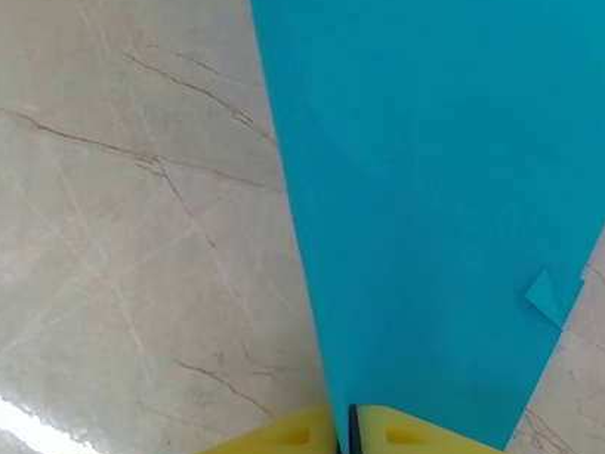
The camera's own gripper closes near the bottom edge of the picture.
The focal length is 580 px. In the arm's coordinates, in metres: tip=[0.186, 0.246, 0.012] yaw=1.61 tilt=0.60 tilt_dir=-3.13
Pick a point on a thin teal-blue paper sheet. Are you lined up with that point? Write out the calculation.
Thin teal-blue paper sheet: pixel (474, 25)
Spot straight below the gripper: (349, 428)
Offset right in the picture ≈ 0.024 m
Offset up in the picture ≈ 0.071 m
Picture right, in the arm's axes = (cos(yaw), sin(yaw)) = (cos(1.61), sin(1.61)) = (-0.039, 0.999)
Picture up, in the arm's axes = (-sin(yaw), cos(yaw)) = (-0.999, -0.039)
Move = offset right · picture right + offset up · picture up = 0.024 · (-0.039, 0.999) + 0.071 · (-0.999, -0.039) = (-0.072, 0.021) m
New position = tip + move = (0.186, 0.246) + (-0.072, 0.021) = (0.114, 0.267) m
Distance to move = √((-0.072)² + 0.021²) = 0.075 m
Lined up (within 0.02 m)? 0.075 ≥ 0.02, so no
